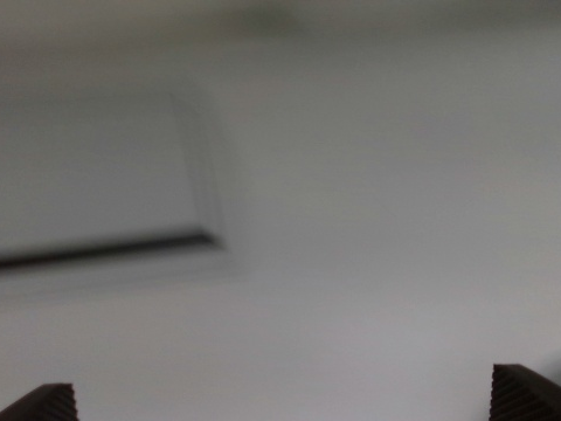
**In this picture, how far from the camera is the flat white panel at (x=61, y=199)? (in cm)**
about 35 centimeters

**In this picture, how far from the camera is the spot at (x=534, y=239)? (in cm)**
about 34 centimeters

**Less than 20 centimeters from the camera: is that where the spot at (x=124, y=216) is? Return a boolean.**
false

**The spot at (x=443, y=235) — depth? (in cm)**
about 35 centimeters

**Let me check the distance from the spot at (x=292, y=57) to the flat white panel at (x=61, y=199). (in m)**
about 0.19 meters

